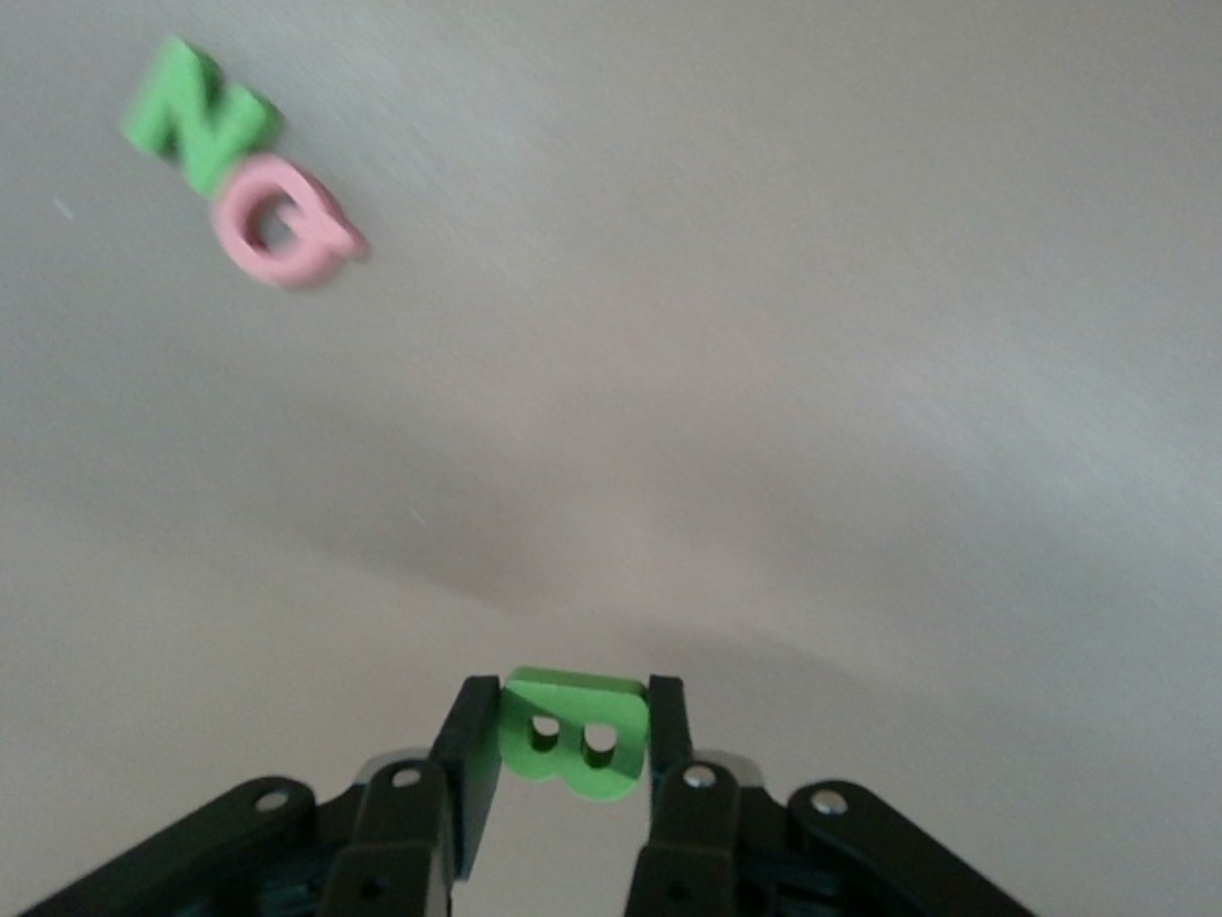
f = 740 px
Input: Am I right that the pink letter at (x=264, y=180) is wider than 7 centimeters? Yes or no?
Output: No.
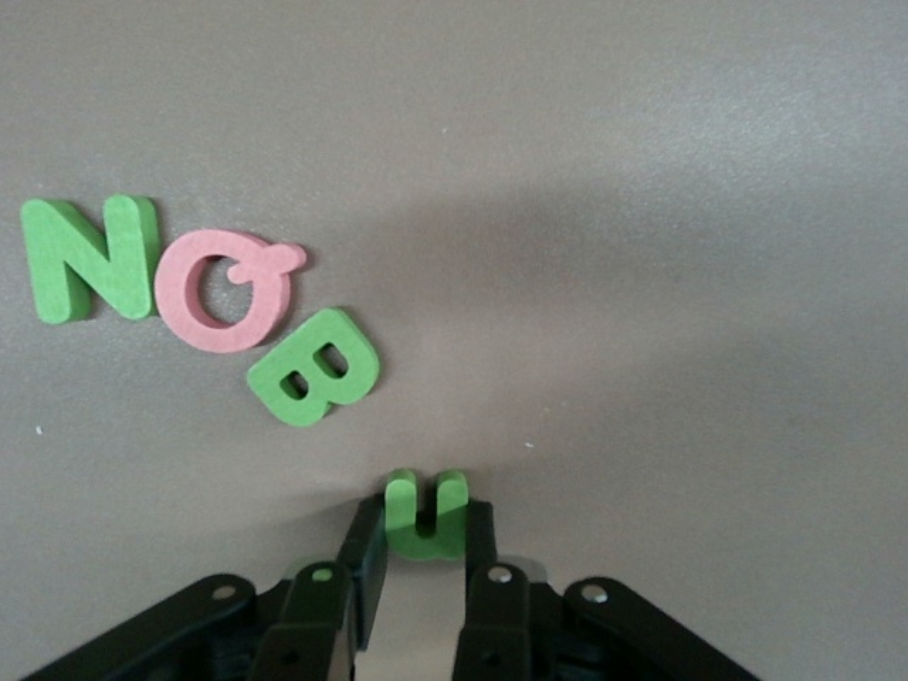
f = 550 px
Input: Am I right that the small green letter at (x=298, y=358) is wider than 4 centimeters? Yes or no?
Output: No.
